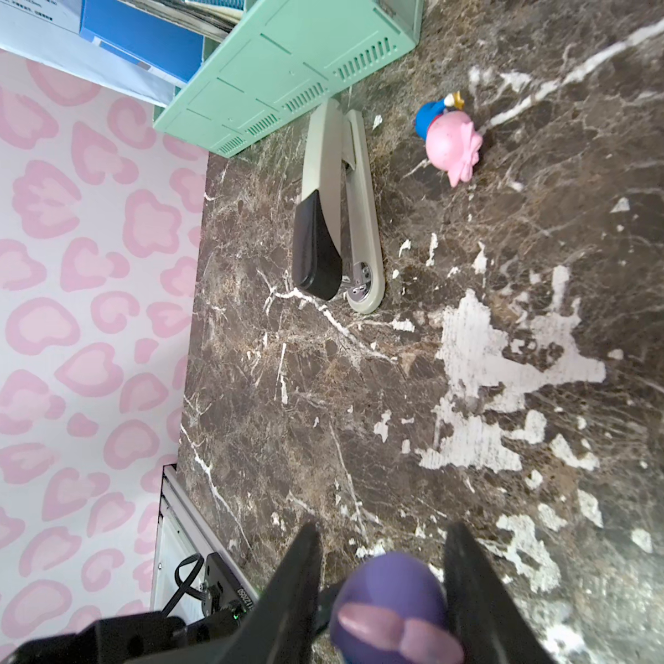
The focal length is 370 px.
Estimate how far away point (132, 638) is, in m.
0.135
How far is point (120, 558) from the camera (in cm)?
57.9
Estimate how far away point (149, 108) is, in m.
0.525
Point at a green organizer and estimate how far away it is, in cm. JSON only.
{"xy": [300, 49], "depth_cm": 27.4}
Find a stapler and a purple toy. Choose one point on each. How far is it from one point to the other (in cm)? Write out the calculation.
Stapler: at (336, 148), depth ≈ 27.3 cm
Purple toy: at (388, 614), depth ≈ 7.9 cm
Difference across the image ≈ 18.6 cm
Depth difference = 27.3 - 7.9 = 19.4 cm
Total distance = √(difference across the image² + depth difference²) = √(18.6² + 19.4²) = 26.9 cm
